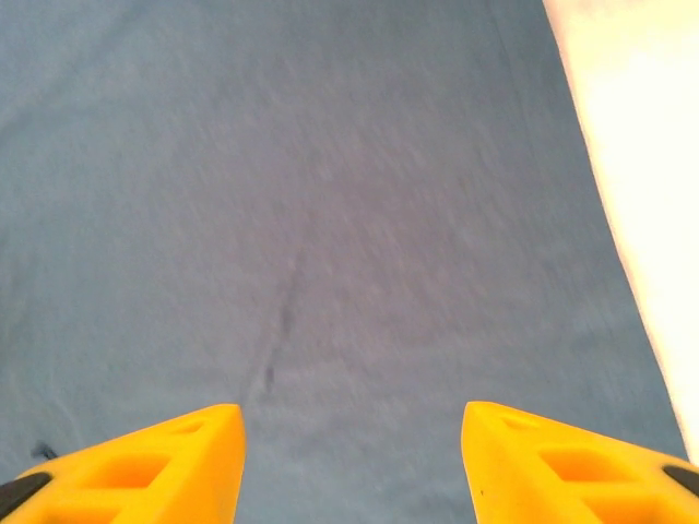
Input: Between the surface at 502,413 and the surface at 81,319, how far is it? In centimetres, please. Digits only.
Output: 31.1
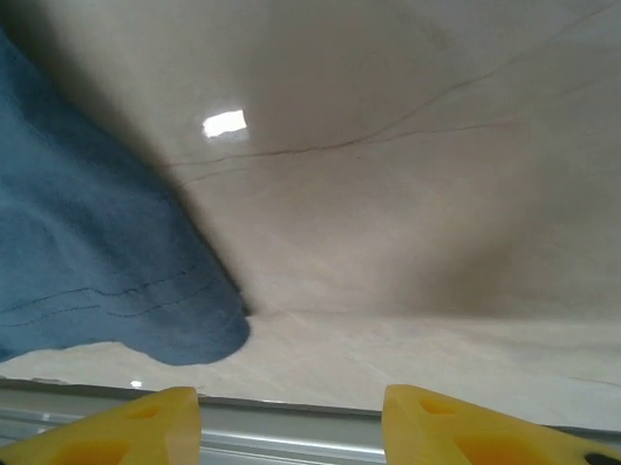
Input: Between the surface at 9,385 and the surface at 42,245, how far is it? In centimetres, please. Digits only.
Output: 15.8
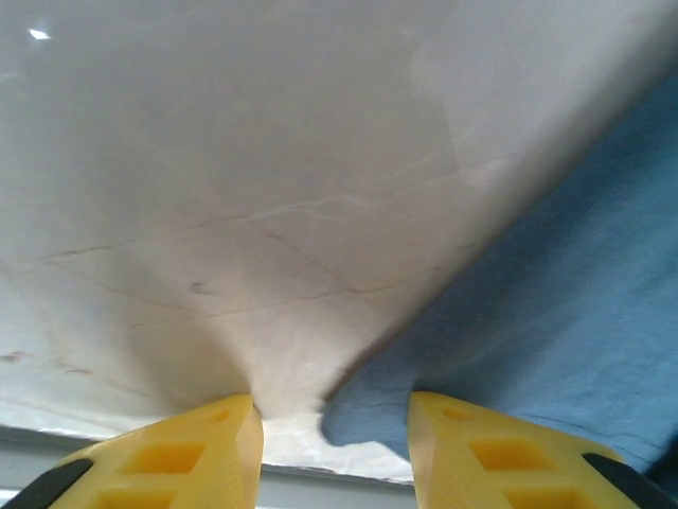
Input: Between the surface at 18,132 and the surface at 630,265, how far is it? In centimetres, please. Digits only.
Output: 9.3
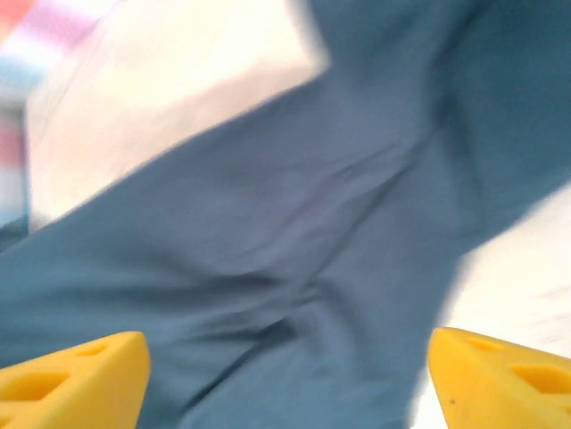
Input: Between the surface at 464,149 and the surface at 500,228, how far is it? In centimetres, please. Digits only.
Output: 5.8
